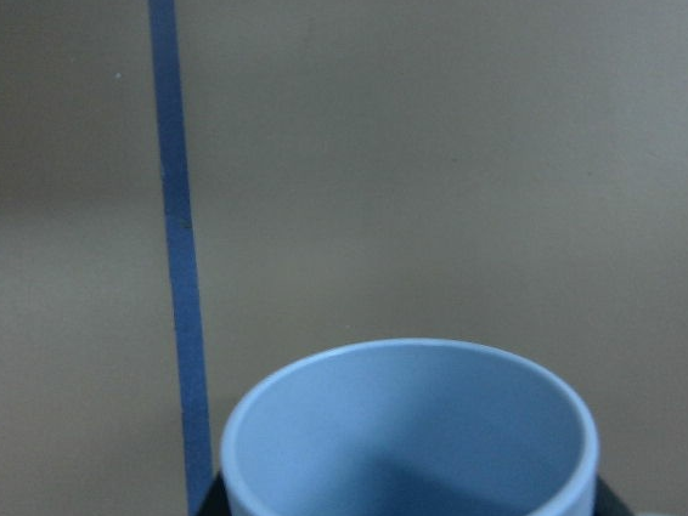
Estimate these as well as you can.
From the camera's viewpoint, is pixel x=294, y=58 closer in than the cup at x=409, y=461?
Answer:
No
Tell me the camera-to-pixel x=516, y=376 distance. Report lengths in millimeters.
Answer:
150
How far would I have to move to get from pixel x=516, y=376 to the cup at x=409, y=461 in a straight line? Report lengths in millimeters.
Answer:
36
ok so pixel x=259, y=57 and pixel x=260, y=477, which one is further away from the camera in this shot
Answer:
pixel x=259, y=57
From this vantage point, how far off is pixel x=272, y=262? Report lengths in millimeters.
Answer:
219
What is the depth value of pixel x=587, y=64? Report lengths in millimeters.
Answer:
226
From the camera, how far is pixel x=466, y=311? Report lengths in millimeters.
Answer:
220
